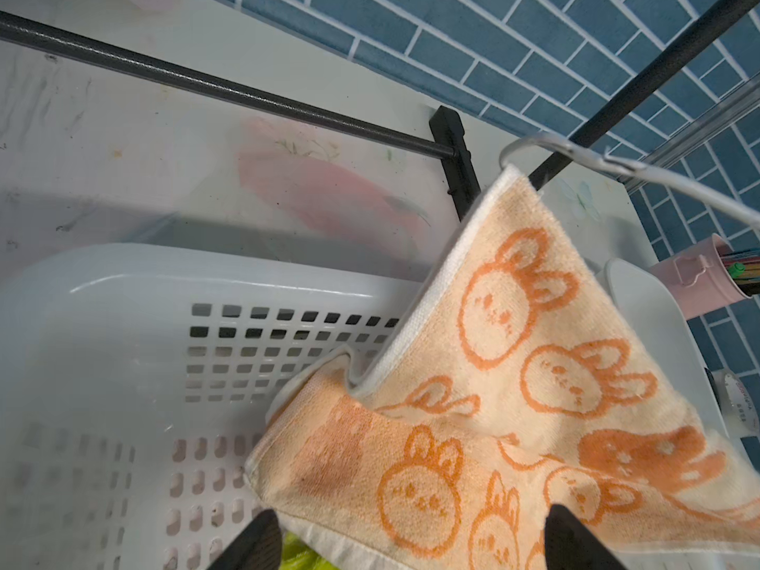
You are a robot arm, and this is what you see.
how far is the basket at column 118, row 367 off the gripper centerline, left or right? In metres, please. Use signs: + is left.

0.109

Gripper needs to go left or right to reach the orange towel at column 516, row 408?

right

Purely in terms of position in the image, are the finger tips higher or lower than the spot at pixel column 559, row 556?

higher

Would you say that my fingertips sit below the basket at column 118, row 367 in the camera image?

yes

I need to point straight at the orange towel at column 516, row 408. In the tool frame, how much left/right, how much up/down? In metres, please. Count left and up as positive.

-0.056, -0.042

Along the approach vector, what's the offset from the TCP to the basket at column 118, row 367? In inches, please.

1.8

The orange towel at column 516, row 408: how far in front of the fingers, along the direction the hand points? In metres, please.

0.085

